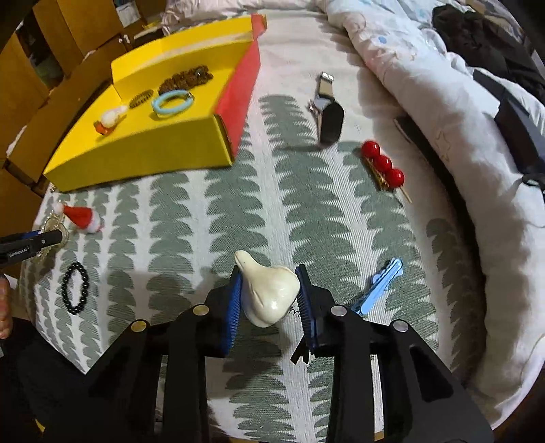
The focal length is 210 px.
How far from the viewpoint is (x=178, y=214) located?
0.577 ft

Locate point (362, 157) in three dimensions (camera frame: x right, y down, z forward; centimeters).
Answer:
(9.1, -6.0, 18.6)

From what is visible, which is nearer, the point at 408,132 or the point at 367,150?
the point at 367,150

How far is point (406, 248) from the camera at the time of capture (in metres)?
0.147

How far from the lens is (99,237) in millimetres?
187

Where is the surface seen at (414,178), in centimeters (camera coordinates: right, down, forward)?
(15.2, -4.2, 18.0)

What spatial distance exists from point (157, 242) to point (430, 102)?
0.306 m

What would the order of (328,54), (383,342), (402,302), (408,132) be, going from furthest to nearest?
(328,54) > (408,132) > (402,302) > (383,342)

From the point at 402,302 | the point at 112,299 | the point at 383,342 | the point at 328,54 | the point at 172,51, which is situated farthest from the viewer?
the point at 172,51

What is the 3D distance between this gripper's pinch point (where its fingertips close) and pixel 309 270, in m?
0.033

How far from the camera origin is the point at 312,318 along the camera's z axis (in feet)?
0.249

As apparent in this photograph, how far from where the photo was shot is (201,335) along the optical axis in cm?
6.7

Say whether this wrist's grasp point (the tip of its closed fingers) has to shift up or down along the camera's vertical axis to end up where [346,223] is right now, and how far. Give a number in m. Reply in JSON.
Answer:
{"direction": "up", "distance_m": 0.033}

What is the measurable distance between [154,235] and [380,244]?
195 mm

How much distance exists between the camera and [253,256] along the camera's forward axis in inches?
6.12

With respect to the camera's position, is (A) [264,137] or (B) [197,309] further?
(A) [264,137]

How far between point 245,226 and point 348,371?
132mm

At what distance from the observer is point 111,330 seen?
0.469 ft

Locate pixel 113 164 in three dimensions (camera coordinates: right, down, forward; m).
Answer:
(-0.167, -0.058, 0.176)

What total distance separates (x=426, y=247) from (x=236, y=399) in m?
0.201

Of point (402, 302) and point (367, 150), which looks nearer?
point (402, 302)

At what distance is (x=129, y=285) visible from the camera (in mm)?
159

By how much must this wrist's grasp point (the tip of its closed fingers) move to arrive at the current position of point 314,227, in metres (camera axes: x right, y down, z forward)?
(0.034, -0.030, 0.030)

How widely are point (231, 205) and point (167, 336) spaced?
12.2 centimetres

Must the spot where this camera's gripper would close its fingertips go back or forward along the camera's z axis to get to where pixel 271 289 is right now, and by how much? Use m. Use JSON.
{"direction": "back", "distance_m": 0.030}

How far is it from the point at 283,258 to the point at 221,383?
111mm

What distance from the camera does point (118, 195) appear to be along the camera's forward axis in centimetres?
20.4
